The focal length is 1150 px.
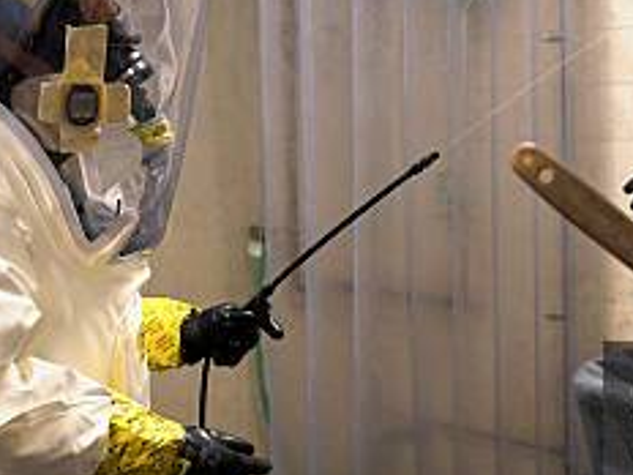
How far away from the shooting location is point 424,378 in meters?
2.49

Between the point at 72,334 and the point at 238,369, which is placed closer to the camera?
the point at 72,334

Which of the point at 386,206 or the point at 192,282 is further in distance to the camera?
the point at 192,282

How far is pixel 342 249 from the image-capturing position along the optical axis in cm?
232

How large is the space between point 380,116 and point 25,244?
1035mm

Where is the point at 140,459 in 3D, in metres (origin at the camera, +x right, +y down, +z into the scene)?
(-0.20, 0.26, 1.37)

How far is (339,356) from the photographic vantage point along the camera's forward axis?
2353 millimetres

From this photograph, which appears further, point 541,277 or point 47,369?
point 541,277

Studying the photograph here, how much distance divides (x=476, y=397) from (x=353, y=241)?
529mm

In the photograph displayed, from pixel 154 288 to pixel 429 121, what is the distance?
844 millimetres

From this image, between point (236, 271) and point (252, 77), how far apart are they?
472 millimetres

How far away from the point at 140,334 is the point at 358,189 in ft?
2.07

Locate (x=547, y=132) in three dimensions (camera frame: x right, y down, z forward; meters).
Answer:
(0.54, -0.25, 2.67)

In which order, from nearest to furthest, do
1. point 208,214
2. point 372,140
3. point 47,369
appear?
point 47,369 → point 372,140 → point 208,214

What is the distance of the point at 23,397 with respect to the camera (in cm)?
133

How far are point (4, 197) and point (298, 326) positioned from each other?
0.96 metres

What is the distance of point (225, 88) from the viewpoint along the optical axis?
2835 millimetres

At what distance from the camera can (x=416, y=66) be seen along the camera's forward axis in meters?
2.39

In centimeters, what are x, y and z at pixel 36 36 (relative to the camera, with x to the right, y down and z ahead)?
(-35, -26, 152)

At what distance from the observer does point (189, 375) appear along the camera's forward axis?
118 inches

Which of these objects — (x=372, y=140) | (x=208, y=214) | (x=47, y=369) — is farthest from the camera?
(x=208, y=214)

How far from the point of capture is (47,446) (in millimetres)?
1336

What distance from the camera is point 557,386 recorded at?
109 inches
